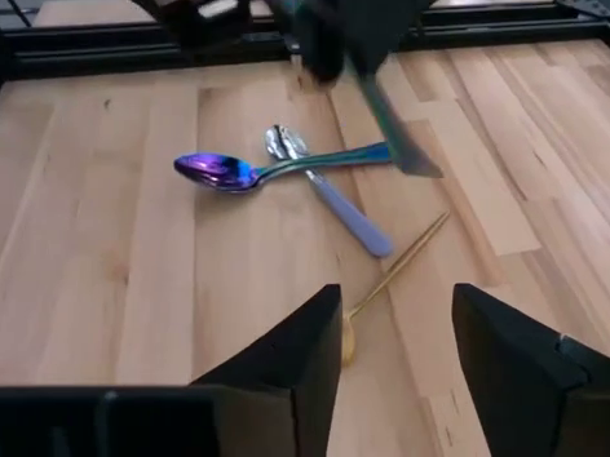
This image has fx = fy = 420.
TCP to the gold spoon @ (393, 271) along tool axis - 18.6 centimeters
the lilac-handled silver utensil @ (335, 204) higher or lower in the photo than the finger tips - higher
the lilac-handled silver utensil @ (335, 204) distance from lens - 34.9 centimeters
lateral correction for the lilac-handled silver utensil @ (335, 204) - left
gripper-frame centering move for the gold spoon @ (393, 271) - right by 1.0 centimeters, down by 8.7 centimeters
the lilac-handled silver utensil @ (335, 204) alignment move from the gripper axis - left by 3.6 centimeters, down by 5.0 centimeters
